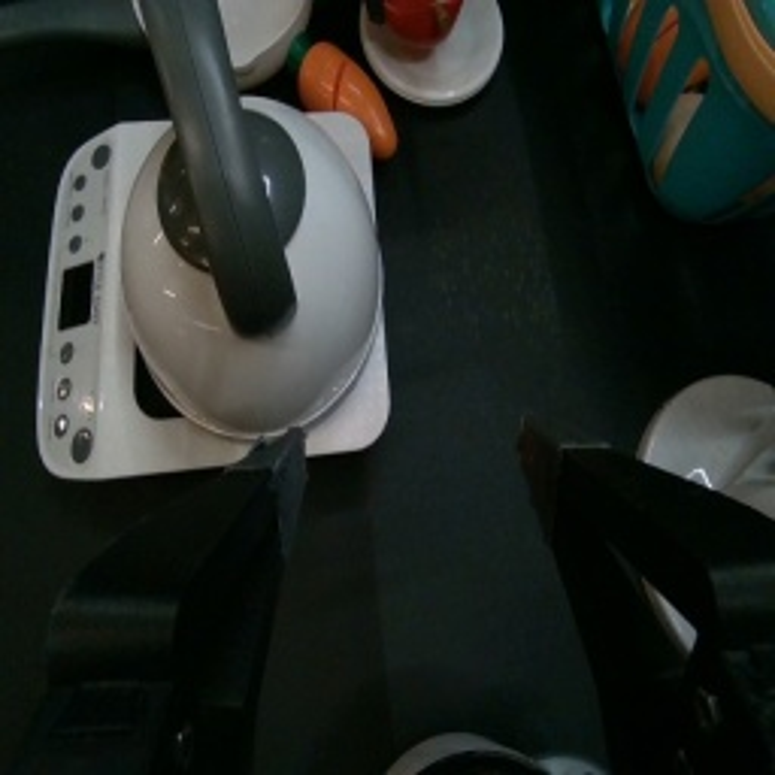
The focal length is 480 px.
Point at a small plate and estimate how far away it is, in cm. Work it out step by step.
Position in the image: (461, 65)
Edge pixels: (368, 58), (501, 50)
Size in pixels = sqrt((501 - 368)^2 + (58 - 50)^2) = 133 px
True size ≈ 9.5 cm
Distance = focal length * true size / size in pixels = 480 * 9.5 / 133 = 34.3 cm
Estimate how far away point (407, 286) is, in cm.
30.0
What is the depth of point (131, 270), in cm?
20.0
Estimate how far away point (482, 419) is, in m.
0.284
